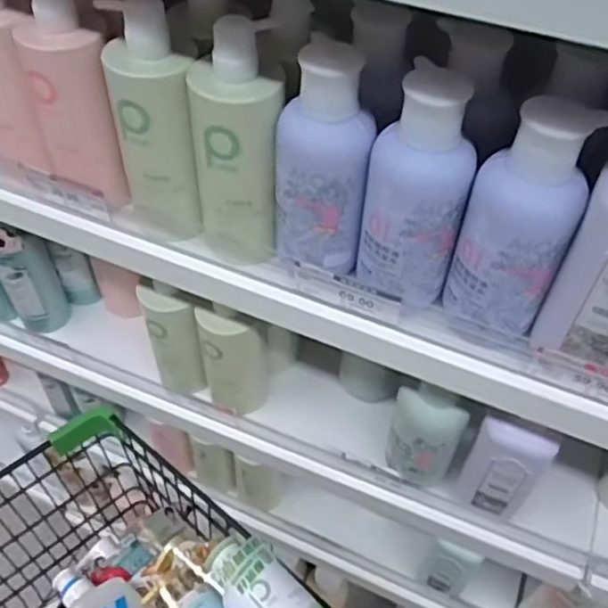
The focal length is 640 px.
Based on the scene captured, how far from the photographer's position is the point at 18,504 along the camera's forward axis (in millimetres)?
856

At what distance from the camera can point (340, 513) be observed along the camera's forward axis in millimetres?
998

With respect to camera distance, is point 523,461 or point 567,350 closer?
point 567,350

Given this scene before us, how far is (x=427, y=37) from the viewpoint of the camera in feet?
1.665

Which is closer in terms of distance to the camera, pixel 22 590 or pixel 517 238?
pixel 517 238

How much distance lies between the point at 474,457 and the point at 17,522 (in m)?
0.598

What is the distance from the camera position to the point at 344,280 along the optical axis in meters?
0.556

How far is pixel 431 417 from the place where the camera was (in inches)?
26.42

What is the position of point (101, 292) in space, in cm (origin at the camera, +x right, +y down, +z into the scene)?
(-29.5, -1.6, 93.2)

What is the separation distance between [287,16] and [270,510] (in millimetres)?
776

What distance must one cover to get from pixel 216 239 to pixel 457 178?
236mm

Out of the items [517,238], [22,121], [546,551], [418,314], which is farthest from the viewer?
[546,551]

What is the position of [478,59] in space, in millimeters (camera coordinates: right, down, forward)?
(135, -190, 496)

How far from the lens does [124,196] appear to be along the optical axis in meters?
0.634

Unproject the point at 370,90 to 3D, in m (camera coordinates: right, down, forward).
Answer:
(0.055, -0.178, 0.534)

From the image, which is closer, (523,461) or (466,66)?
(466,66)

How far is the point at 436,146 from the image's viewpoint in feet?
1.501

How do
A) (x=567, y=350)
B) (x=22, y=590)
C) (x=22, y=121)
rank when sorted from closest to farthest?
(x=567, y=350) < (x=22, y=121) < (x=22, y=590)

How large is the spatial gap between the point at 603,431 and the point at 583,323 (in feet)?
0.377

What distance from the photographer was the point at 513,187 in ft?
1.460

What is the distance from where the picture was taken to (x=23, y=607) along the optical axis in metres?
0.934

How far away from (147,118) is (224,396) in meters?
0.380

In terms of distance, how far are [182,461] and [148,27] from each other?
2.421ft
